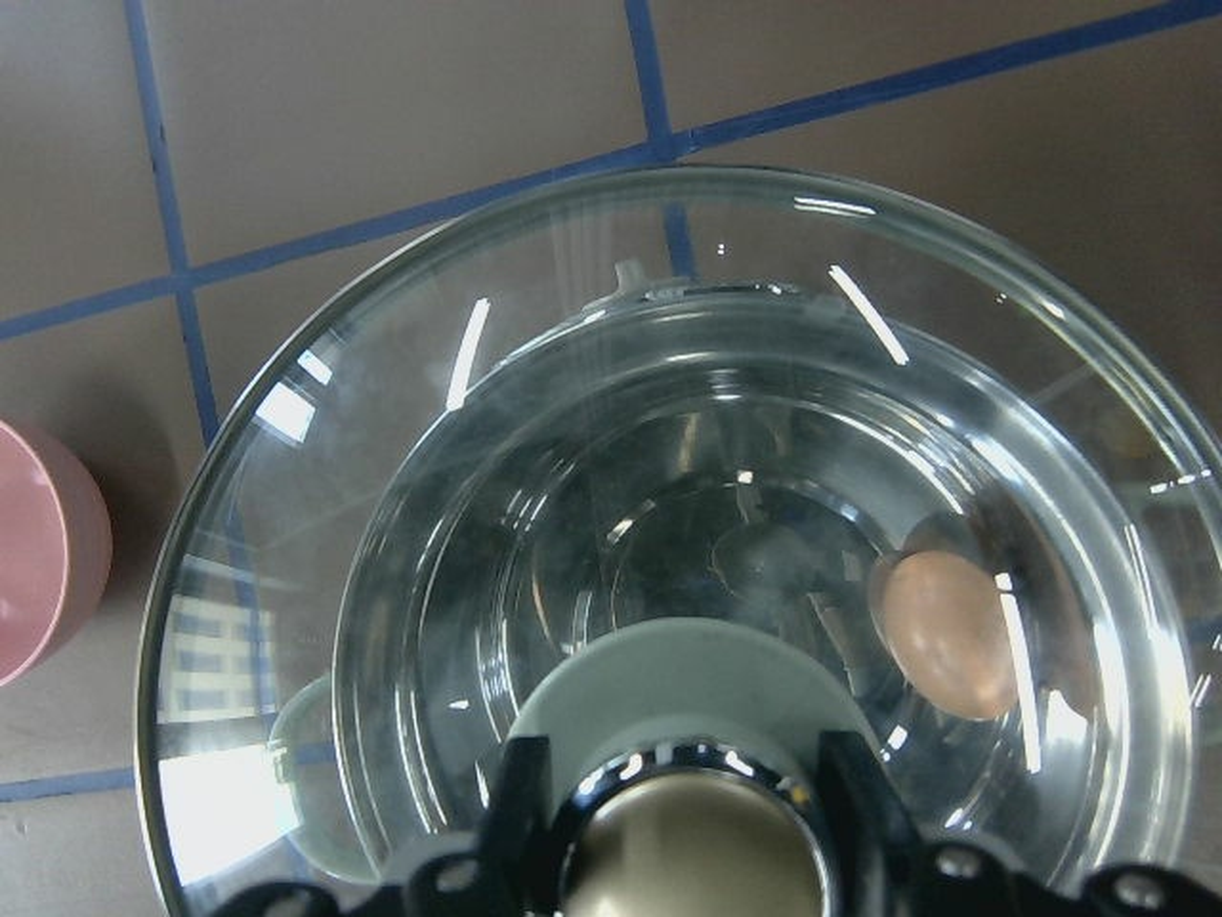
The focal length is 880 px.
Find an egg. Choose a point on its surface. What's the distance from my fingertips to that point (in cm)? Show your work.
Where the fingertips would meet: at (682, 784), depth ≈ 16.0 cm
Egg: at (940, 602), depth ≈ 26.7 cm
Ahead = object depth − fingertip depth = 26.7 − 16.0 = 10.7 cm
Right of the fingertips ≈ 8.5 cm
Down from the fingertips ≈ -1.5 cm
Straight-line distance = √(ahead² + right² + down²) = √(10.7² + 8.5² + (-1.5)²) = 13.7 cm
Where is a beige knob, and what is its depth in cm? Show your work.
Location: (690, 845)
Opposite edges: (577, 844), (810, 844)
Span in the image = 810 − 577 = 233 px
Actual span ≈ 3.4 cm
Distance from the camera = focal length × actual span ÷ span in the image = 880 × 3.4 ÷ 233 = 12.8 cm
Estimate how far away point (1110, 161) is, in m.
0.34
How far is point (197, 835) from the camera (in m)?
0.20
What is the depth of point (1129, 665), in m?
0.21
